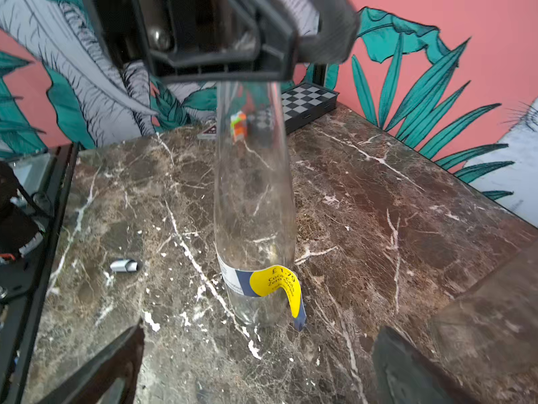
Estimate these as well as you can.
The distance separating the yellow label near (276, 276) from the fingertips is 8.6 centimeters.
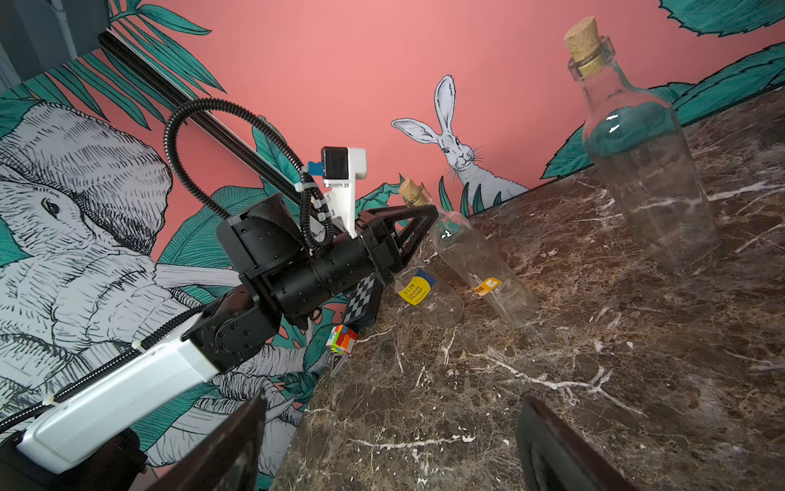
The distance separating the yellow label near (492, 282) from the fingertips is 33.2 centimeters.
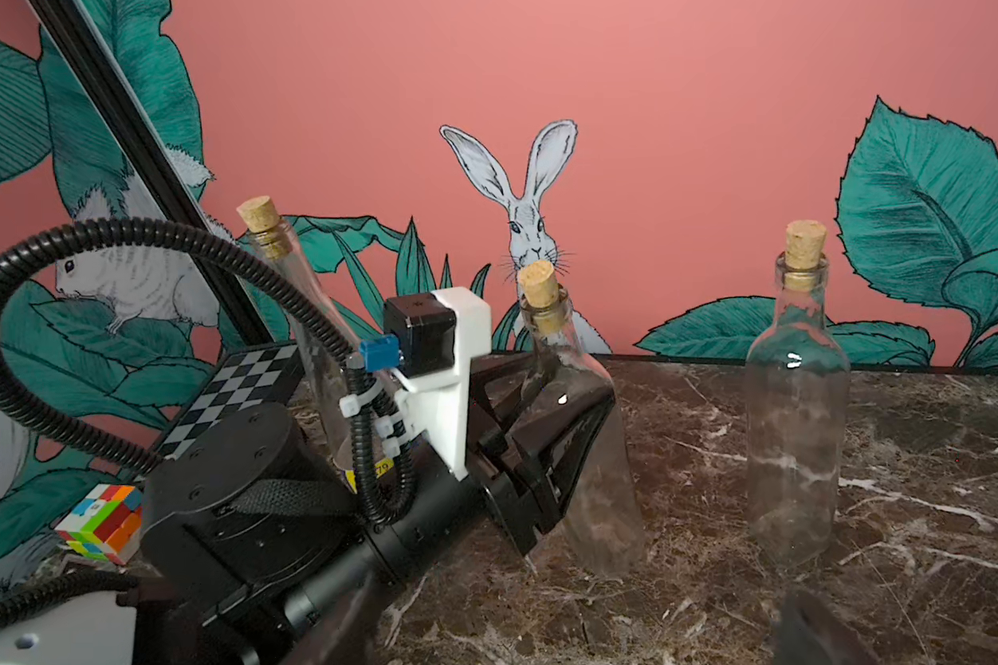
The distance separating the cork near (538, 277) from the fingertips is 25.1 centimeters.
